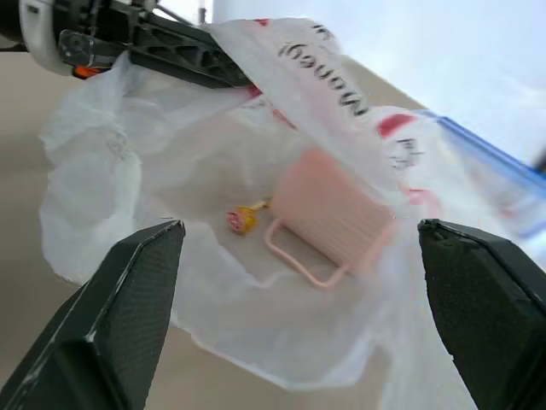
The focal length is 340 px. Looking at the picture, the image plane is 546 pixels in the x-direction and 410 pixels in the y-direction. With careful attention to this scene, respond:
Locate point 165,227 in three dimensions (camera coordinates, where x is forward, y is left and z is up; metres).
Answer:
(0.090, 0.027, -0.006)

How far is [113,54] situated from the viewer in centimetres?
17.1

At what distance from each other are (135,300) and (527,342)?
73 mm

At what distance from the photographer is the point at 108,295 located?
2.43 inches

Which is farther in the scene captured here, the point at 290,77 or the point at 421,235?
the point at 290,77

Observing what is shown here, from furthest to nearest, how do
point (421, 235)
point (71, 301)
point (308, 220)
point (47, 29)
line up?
1. point (308, 220)
2. point (47, 29)
3. point (421, 235)
4. point (71, 301)

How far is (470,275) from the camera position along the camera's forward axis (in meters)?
0.073

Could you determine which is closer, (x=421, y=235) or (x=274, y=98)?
(x=421, y=235)

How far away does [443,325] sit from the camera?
0.085 meters

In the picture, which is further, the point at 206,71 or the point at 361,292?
the point at 361,292

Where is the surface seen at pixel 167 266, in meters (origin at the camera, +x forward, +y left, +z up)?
(0.089, 0.027, -0.016)

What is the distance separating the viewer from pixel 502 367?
0.064 m

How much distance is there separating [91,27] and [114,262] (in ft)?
0.483

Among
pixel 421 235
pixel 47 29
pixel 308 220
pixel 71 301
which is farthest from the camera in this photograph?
pixel 308 220

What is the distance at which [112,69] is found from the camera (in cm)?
17.1

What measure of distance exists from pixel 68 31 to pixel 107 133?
0.057 meters

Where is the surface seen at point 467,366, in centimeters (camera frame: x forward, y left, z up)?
(7.4, -4.4, -3.6)

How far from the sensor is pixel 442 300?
3.36 inches

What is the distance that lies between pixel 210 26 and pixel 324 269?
20.7 centimetres

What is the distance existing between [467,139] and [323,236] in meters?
0.224

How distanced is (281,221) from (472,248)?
0.715 ft

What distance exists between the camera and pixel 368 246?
10.07 inches

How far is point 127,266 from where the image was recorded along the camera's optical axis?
68mm
